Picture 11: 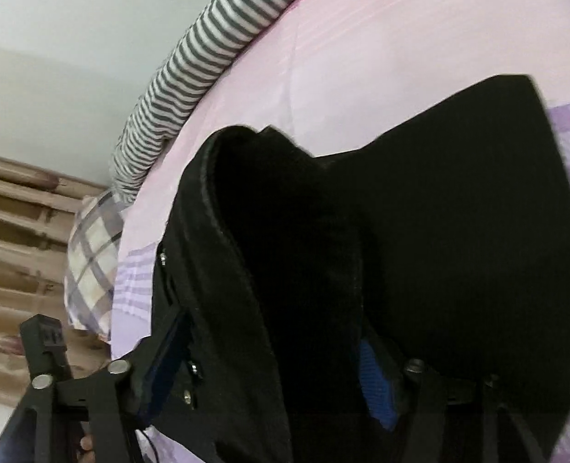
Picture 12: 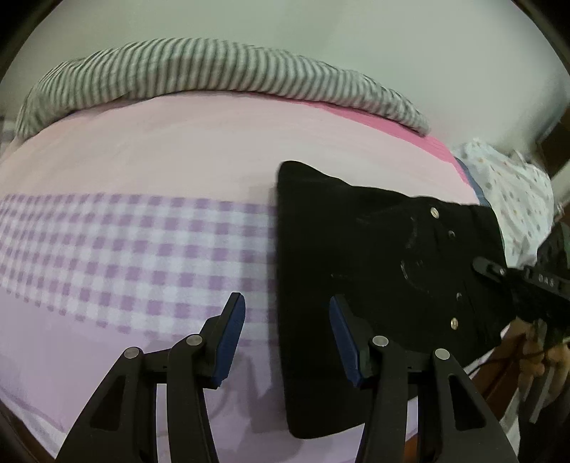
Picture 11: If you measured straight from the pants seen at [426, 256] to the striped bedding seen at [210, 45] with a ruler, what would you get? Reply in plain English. Best guess: 0.369 m.
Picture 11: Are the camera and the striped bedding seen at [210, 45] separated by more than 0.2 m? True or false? true
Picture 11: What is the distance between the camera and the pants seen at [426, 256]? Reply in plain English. 0.098 m.
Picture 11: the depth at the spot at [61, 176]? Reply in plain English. 0.922 m.
